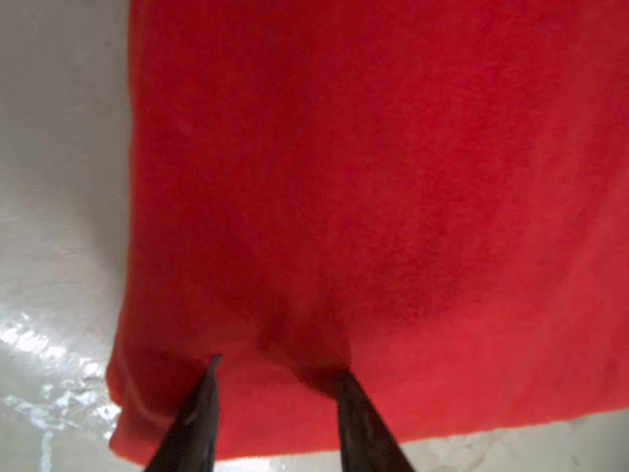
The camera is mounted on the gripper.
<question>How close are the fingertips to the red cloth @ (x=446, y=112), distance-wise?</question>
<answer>Roughly 9 cm.</answer>
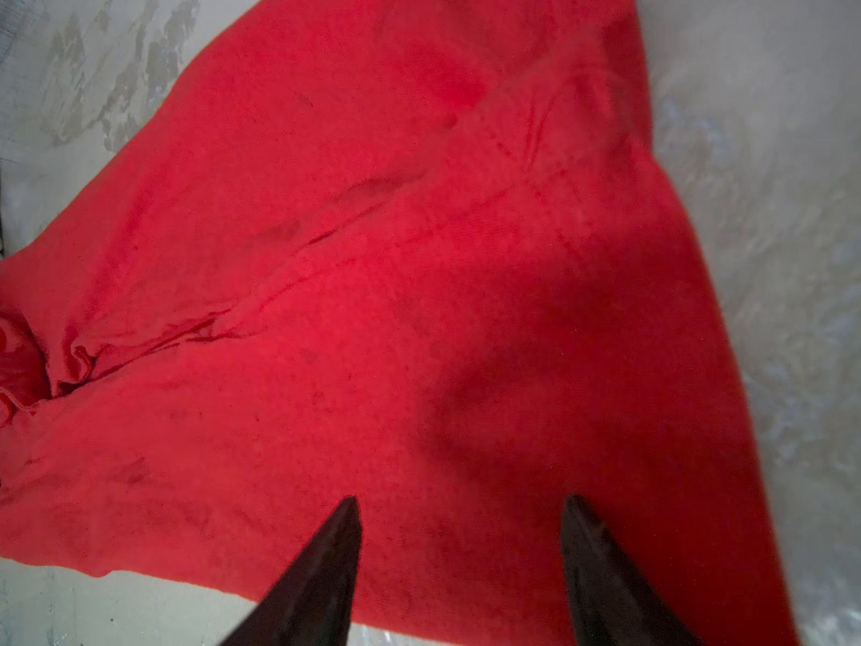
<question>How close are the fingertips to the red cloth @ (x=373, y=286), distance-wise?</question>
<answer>Roughly 7 cm.</answer>
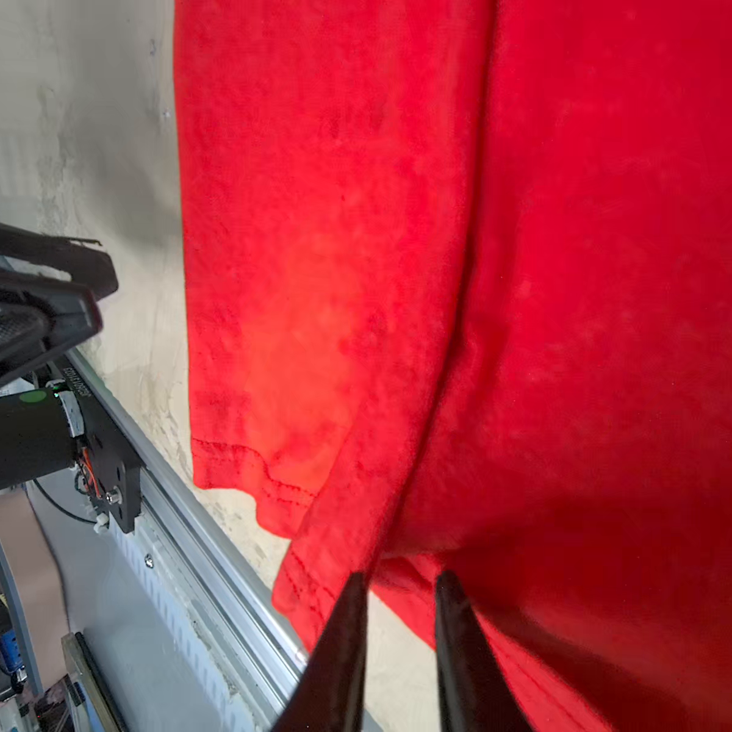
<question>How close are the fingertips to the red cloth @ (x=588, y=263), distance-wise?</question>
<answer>Roughly 8 cm.</answer>
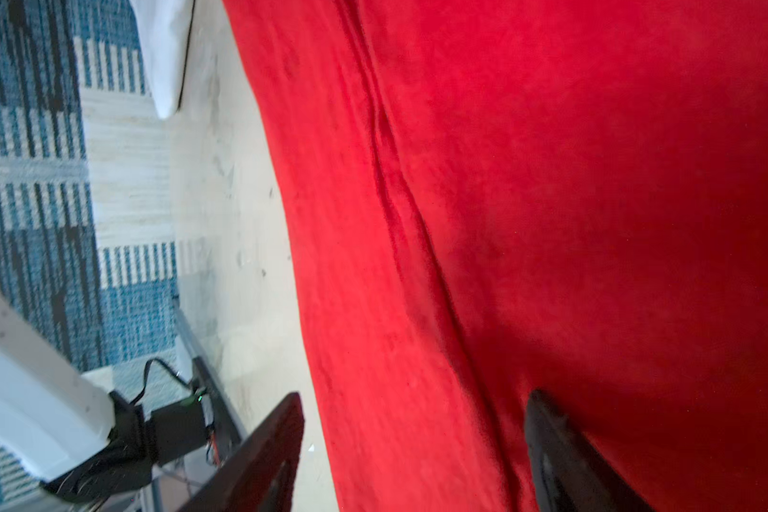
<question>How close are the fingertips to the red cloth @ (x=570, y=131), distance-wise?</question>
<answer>Roughly 8 cm.</answer>
